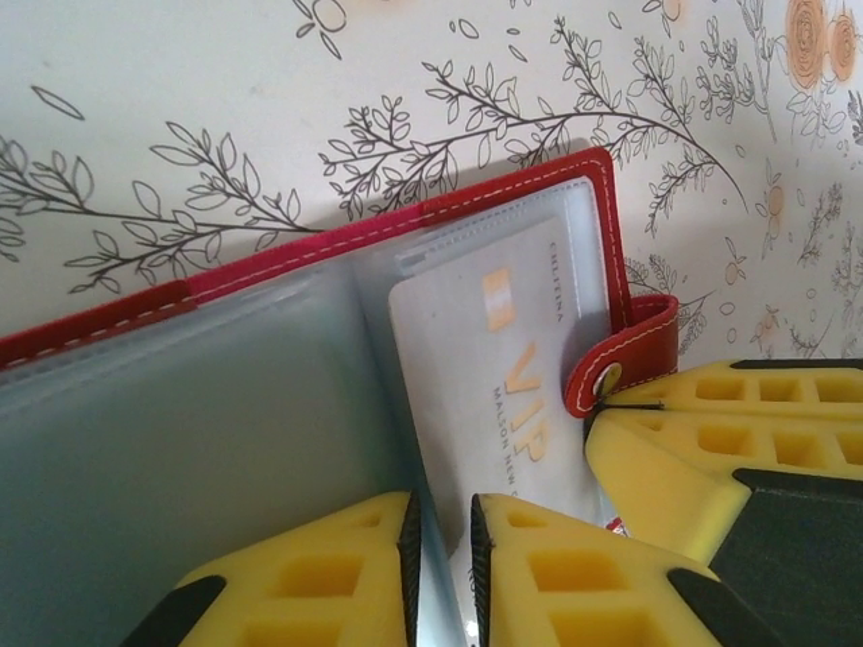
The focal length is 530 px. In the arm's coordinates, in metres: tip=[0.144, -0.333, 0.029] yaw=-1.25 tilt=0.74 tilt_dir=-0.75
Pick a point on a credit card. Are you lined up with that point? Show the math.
Credit card: at (499, 365)
Where the gripper would land if lowered vertically: (437, 511)
Error right in the picture ≈ 0.016 m
Error up in the picture ≈ 0.024 m
Picture right, in the arm's axes = (cos(yaw), sin(yaw)) = (cos(-1.25), sin(-1.25)) = (0.315, -0.949)
Picture up, in the arm's axes = (-sin(yaw), cos(yaw)) = (0.949, 0.315)
Move = error right * picture right + error up * picture up = 0.016 * (0.315, -0.949) + 0.024 * (0.949, 0.315) = (0.028, -0.008) m
New position = tip + move = (0.144, -0.333) + (0.028, -0.008) = (0.172, -0.341) m
Length of the move = sqrt(0.028^2 + (-0.008)^2) = 0.029 m
Lined up (within 0.02 m)? 0.029 >= 0.02, so no
